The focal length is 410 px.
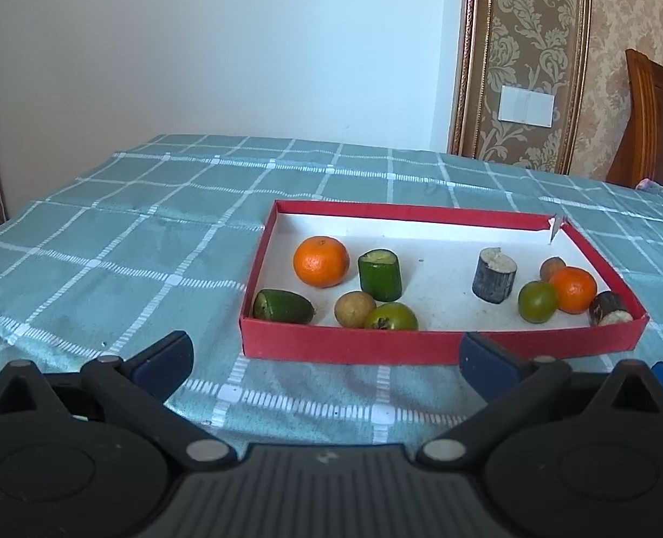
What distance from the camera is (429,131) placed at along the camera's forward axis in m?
0.97

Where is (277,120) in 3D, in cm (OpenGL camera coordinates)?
(-13.0, 35.2, -90.7)

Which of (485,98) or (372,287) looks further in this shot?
(485,98)

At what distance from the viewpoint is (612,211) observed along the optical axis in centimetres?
54.4

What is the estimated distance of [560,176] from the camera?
67.5cm

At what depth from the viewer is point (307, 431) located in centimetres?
21.0

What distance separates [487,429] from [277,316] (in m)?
0.20

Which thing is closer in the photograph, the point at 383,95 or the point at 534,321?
the point at 534,321

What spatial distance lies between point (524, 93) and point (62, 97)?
1169 mm

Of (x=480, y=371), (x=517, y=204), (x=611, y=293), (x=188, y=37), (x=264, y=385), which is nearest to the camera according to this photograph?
(x=480, y=371)

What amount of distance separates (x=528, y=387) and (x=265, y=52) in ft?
3.03

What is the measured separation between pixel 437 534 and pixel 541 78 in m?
1.09

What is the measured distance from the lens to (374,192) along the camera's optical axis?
0.53 meters

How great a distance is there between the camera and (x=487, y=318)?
303mm

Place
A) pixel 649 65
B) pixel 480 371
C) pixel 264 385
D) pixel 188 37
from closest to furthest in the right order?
pixel 480 371, pixel 264 385, pixel 188 37, pixel 649 65

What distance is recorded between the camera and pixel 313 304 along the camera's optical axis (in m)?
0.31

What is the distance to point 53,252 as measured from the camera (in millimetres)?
339

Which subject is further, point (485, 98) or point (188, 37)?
point (485, 98)

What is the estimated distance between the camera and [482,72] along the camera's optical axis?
818 mm

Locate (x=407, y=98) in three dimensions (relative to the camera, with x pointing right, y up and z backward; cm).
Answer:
(18.8, 41.6, -91.8)

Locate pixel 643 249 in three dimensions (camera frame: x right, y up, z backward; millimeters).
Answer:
(428, 17, -432)

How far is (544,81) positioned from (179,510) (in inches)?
43.70

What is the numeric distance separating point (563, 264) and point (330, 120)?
0.72m
